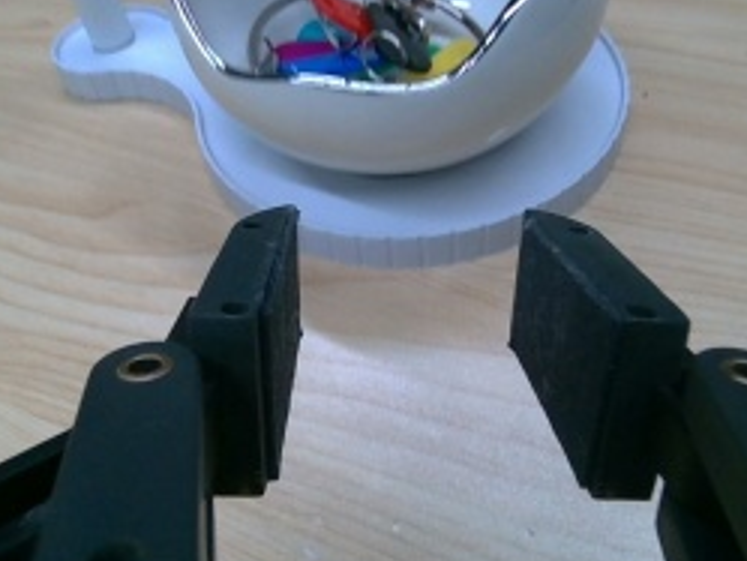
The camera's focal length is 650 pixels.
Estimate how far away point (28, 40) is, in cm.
34.2
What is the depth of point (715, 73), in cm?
26.2
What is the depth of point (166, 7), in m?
0.348
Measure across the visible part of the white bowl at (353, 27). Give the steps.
Actual size ≈ 11.7 cm
Edge pixels: (184, 27), (598, 27)
Size in pixels = 598 - 184 = 414 px
